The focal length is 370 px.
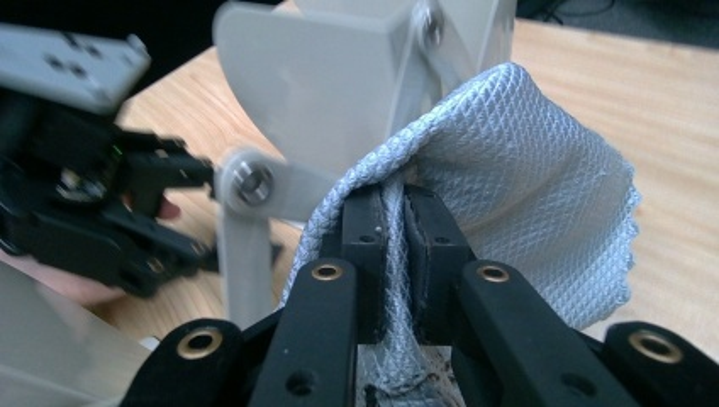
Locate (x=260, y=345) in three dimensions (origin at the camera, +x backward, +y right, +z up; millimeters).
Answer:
(-67, -18, -26)

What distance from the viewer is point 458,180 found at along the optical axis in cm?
10.5

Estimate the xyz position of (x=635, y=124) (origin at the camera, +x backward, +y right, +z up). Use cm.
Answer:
(-25.0, 18.9, 5.4)

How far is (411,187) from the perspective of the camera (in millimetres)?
103

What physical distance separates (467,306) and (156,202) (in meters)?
0.213

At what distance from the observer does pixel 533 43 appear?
0.334 metres

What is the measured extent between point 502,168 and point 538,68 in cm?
26.0

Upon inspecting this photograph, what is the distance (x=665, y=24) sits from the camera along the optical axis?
1285 mm

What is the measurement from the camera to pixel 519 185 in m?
0.107

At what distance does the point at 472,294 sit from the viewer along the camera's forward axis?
66 mm

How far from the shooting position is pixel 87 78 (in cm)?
13.6

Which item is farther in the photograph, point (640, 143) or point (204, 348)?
point (640, 143)

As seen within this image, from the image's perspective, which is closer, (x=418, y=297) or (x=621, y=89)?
(x=418, y=297)

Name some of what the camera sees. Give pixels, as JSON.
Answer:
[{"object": "grey mesh cloth", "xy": [511, 170]}, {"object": "grey metal rack", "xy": [339, 77]}]

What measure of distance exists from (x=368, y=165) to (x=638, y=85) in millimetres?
282

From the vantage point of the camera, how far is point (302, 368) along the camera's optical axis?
50mm

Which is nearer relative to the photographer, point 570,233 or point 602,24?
point 570,233

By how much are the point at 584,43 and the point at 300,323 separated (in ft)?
1.203
